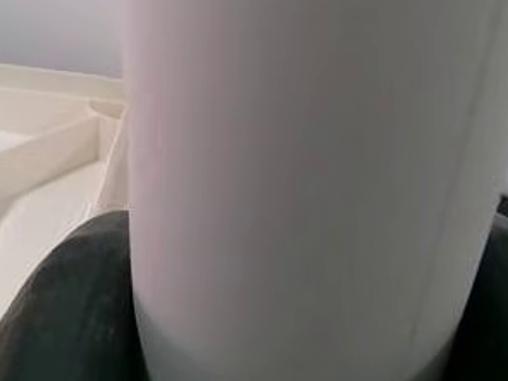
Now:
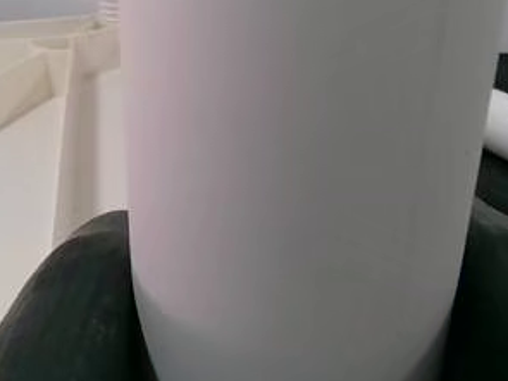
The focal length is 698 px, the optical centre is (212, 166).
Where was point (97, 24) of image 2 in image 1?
hidden
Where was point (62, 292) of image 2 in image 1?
on the gripper
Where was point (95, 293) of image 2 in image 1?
on the gripper
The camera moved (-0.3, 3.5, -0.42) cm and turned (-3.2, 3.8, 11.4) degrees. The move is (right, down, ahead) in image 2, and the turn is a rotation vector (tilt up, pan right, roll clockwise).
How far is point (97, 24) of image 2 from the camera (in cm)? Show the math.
Same point in image 1: hidden, so can't triangulate
Estimated depth: about 51.9 cm
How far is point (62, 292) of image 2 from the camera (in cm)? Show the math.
Same point in image 1: it moves with the camera, so can't triangulate
Estimated depth: about 6.7 cm
